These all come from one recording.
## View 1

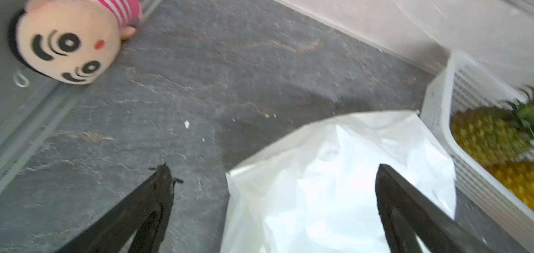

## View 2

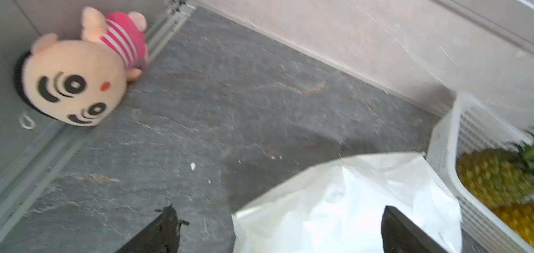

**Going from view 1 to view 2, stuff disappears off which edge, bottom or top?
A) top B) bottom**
B

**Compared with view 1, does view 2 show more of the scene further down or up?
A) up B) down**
A

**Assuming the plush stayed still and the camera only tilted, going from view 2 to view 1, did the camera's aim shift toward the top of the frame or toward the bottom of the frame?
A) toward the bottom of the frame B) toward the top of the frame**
A

